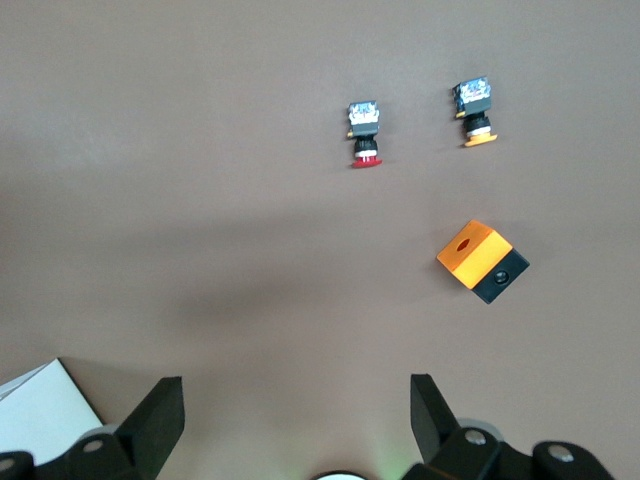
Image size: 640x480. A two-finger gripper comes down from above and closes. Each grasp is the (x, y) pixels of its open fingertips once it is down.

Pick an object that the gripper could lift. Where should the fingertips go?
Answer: [[459, 286], [504, 234]]

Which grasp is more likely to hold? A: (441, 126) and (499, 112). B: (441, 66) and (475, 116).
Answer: A

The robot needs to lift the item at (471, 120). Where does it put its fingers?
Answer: [[446, 117], [492, 109]]

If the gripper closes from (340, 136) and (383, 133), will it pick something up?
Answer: Yes

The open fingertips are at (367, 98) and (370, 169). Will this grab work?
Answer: Yes

